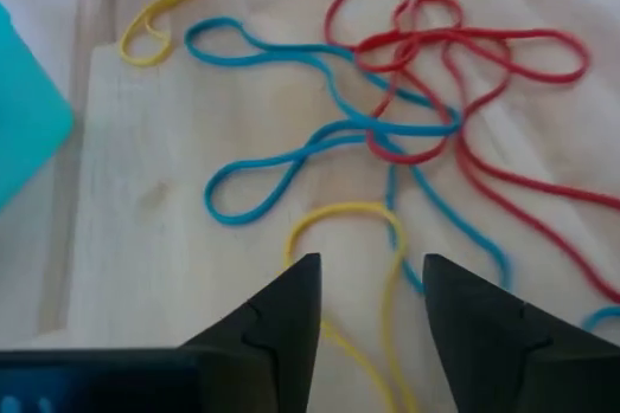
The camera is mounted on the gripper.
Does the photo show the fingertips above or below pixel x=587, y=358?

Above

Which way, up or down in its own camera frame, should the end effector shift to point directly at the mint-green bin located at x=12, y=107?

Up

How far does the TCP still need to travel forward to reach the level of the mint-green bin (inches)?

Approximately 2.1 inches

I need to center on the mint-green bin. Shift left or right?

Left

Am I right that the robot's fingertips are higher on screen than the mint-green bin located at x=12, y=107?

No

